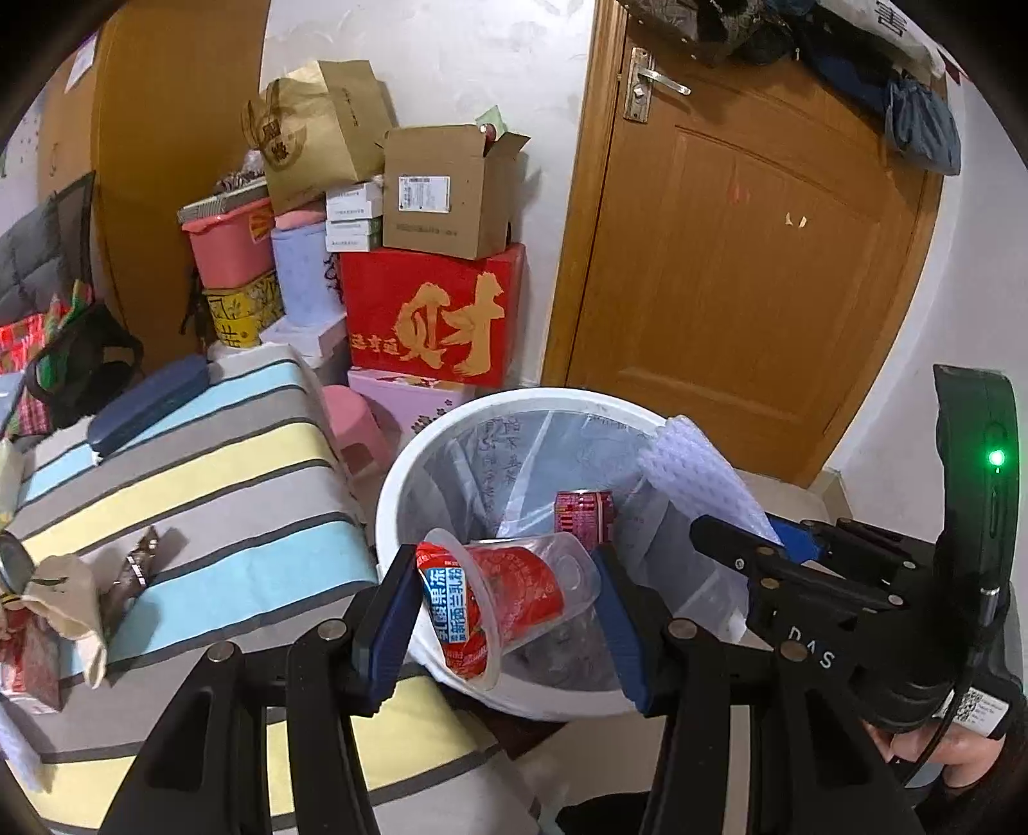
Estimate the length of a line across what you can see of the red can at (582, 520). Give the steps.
Physical span ~ 4.9 cm
Endpoints: (554, 520), (613, 520)
Span in pixels = 613 - 554 = 59 px
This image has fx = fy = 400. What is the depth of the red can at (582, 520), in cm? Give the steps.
Depth = focal length * physical span / span in pixels = 400 * 4.9 / 59 = 33.2 cm
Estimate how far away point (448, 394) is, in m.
0.916
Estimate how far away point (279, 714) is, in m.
0.127
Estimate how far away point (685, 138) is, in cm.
53.6
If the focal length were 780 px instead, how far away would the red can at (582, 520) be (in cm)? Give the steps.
Depth = focal length * physical span / span in pixels = 780 * 4.9 / 59 = 64.8 cm
